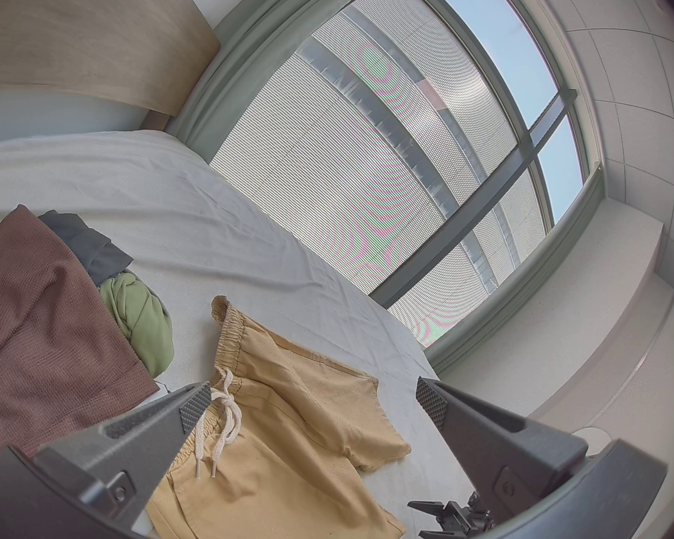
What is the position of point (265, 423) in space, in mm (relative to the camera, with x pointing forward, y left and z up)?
(231, 85, -195)

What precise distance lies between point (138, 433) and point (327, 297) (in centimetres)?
74.9

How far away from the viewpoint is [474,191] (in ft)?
4.36

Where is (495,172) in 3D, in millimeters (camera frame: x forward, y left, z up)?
(1267, -1091, 651)

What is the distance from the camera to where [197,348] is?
0.26 m

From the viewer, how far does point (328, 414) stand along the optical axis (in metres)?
0.27

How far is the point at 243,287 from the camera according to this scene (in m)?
0.44

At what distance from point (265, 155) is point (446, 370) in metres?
2.21

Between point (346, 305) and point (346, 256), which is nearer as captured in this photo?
point (346, 305)

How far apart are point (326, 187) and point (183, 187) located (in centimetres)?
75.9

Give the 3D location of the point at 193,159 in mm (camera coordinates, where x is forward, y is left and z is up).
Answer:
(739, 582, 466)

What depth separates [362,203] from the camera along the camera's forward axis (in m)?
1.23

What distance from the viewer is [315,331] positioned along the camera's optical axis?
54.5cm

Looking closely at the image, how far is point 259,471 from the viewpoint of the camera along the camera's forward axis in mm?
190

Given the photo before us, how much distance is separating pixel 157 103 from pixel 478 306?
235.2 cm

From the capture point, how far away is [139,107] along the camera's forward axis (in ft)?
1.53

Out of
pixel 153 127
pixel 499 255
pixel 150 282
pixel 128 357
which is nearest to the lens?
pixel 128 357

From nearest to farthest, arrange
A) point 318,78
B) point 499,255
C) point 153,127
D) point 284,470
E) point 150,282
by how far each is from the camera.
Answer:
point 284,470
point 150,282
point 153,127
point 318,78
point 499,255

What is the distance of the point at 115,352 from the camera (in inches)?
5.34

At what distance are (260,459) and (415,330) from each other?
5.476 ft

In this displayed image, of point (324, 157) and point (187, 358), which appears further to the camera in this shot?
point (324, 157)

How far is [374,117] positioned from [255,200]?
29.99 inches

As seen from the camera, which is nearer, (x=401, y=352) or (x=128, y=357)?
(x=128, y=357)
